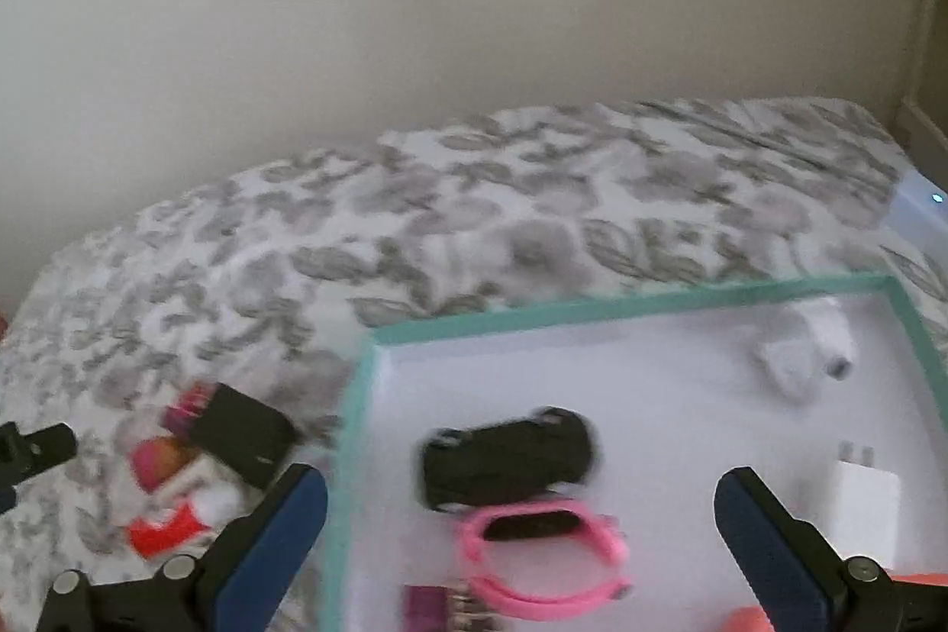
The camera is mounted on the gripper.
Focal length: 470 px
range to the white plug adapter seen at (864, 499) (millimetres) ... 138
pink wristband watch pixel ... (547, 564)
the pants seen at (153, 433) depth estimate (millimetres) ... no pants in view
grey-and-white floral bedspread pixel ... (509, 220)
